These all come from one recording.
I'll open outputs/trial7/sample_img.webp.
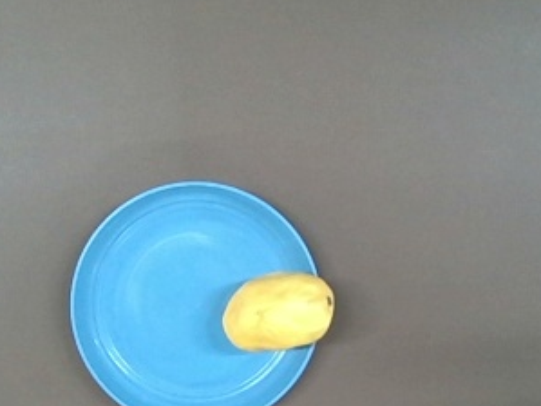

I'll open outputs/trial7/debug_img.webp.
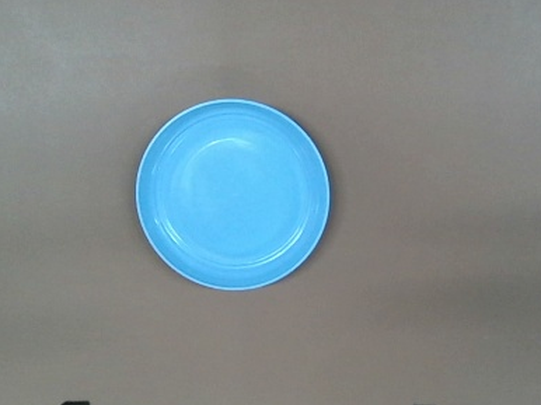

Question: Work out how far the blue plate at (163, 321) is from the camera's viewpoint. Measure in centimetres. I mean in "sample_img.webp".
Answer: 58 cm

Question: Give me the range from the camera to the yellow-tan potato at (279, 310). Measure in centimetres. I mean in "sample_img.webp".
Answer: 52 cm

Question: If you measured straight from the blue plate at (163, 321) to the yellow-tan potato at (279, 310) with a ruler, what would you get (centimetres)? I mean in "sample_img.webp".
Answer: 11 cm

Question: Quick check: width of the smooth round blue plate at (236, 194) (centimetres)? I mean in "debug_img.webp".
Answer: 20 cm

